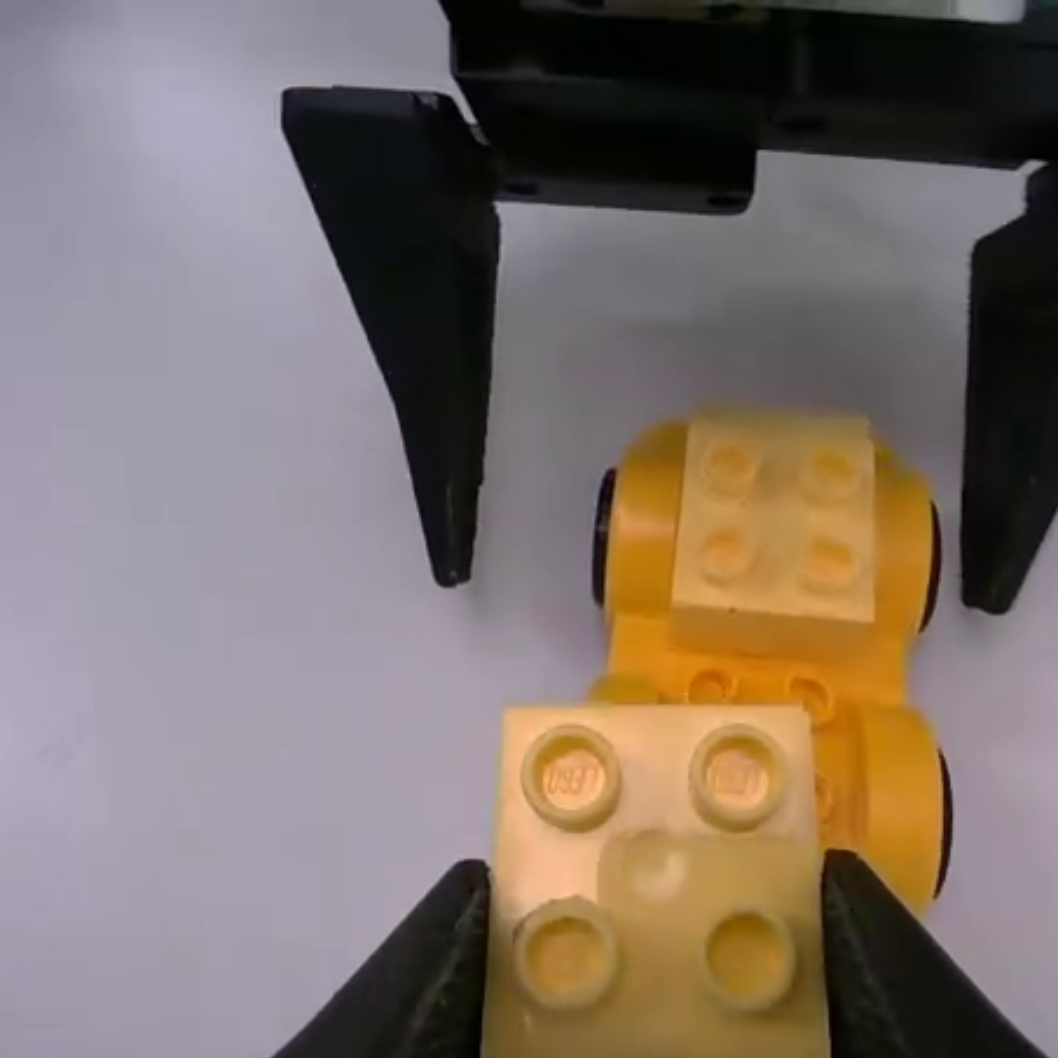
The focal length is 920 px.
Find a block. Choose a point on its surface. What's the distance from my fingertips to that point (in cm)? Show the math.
Where the fingertips would meet: at (660, 909), depth ≈ 9.5 cm
Block: at (654, 993), depth ≈ 8.2 cm
Ahead = object depth - fingertip depth = 8.2 - 9.5 = -1.3 cm
Right of the fingertips ≈ -0.1 cm
Down from the fingertips ≈ 0.3 cm
Total distance = √(ahead² + right² + down²) = √((-1.3)² + (-0.1)² + 0.3²) = 1.3 cm
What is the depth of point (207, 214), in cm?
23.5
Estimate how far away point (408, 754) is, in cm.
17.0
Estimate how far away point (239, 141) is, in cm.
24.8
